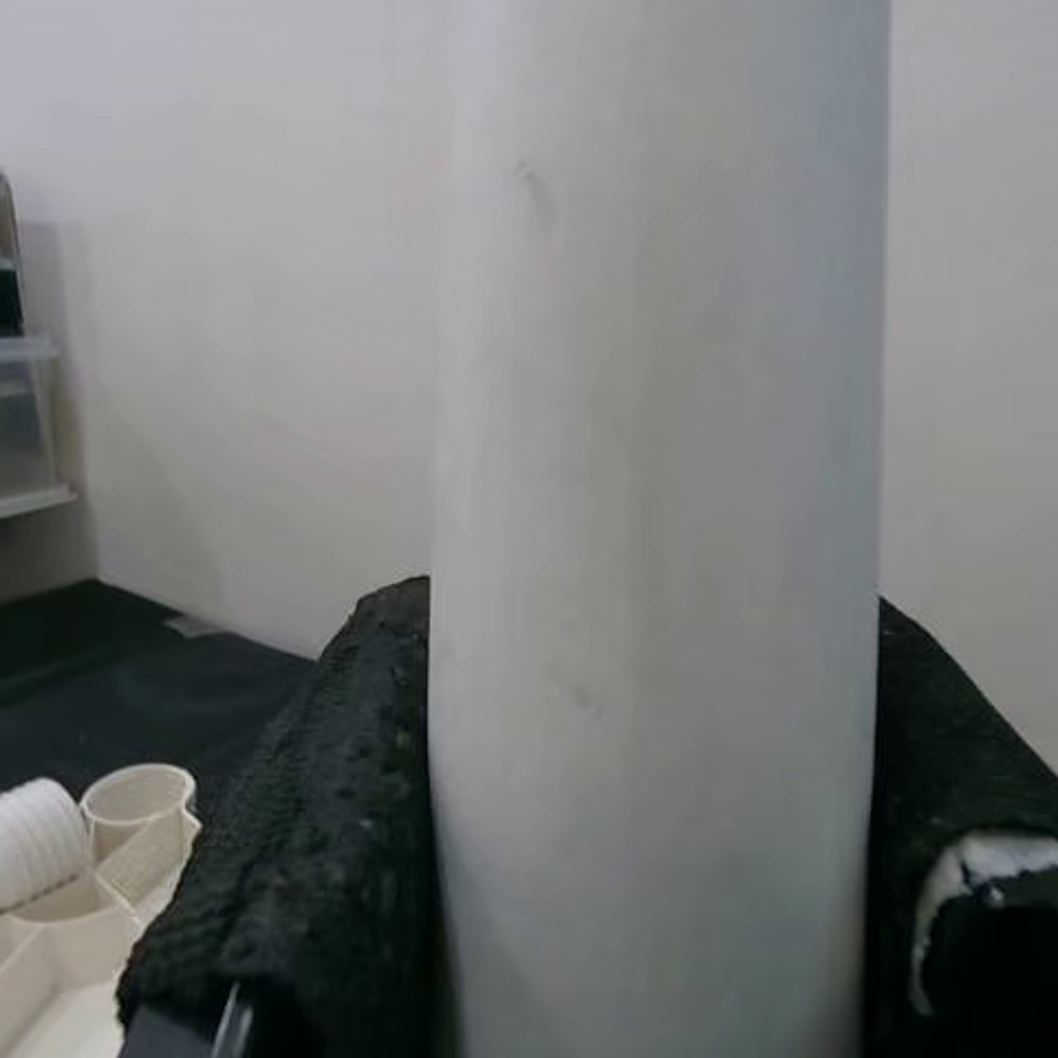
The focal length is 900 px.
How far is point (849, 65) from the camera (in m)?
0.061
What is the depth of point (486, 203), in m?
0.061
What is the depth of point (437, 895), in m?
0.065
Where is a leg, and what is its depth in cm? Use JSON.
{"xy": [657, 532], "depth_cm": 5.7}
